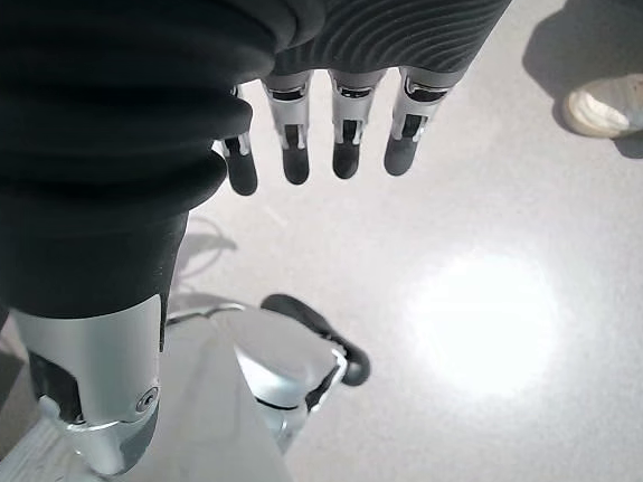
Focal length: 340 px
**Can the camera see the floor right now? Return a boolean.**
True

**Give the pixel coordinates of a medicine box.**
I don't see the medicine box anywhere in the frame.

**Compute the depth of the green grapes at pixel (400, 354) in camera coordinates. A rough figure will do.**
I can't tell, because I don't see any green grapes.

**Distance of the point at (621, 375) from the lens? A rough figure will do.**
51 cm

